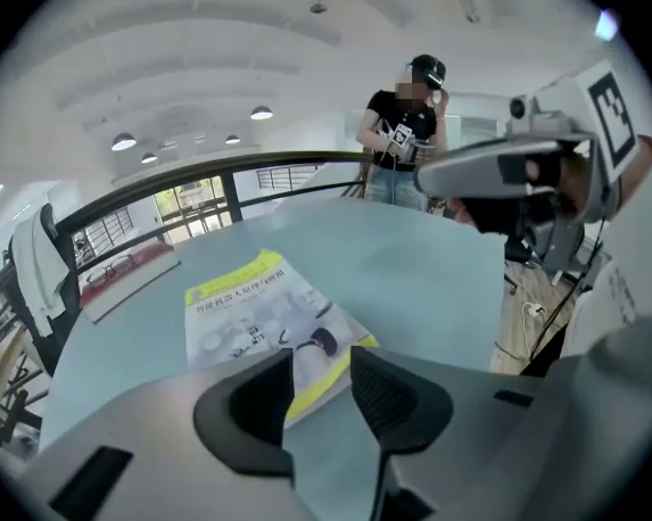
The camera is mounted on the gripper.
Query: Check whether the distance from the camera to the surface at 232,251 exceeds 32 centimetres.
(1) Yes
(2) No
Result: 1
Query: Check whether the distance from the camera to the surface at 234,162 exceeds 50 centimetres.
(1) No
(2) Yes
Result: 2
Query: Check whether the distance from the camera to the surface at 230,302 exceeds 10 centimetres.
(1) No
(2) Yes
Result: 2
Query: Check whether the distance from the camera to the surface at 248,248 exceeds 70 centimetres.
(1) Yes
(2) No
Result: 2
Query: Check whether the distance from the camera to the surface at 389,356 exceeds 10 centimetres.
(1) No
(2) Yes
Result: 1
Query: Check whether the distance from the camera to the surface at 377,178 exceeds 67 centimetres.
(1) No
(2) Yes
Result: 2
